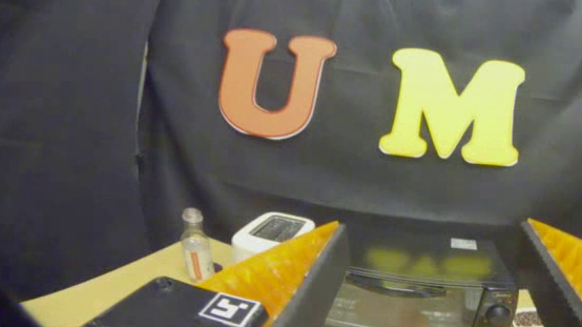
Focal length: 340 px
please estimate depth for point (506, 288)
39.8 cm

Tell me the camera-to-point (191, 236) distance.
65.6 cm

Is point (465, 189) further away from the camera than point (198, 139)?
No

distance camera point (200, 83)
94.9 cm

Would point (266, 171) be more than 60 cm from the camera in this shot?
Yes

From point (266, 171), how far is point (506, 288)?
65.7 cm

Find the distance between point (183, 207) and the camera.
101.5 cm

